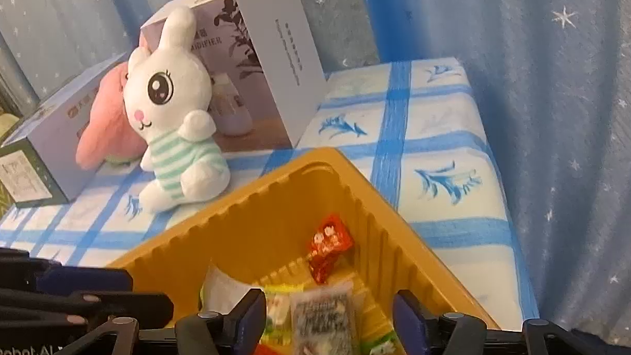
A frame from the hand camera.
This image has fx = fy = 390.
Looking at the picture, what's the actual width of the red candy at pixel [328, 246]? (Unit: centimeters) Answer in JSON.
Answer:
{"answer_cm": 2.3}
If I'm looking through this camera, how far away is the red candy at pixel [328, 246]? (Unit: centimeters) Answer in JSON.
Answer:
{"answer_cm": 26.5}
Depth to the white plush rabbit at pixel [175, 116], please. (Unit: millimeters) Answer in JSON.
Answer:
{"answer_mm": 332}
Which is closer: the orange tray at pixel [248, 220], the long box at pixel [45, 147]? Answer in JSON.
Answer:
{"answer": "orange tray"}
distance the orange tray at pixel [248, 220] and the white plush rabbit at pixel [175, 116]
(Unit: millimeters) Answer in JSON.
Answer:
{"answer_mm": 137}
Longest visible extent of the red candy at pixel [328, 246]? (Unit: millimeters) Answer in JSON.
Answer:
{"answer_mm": 41}
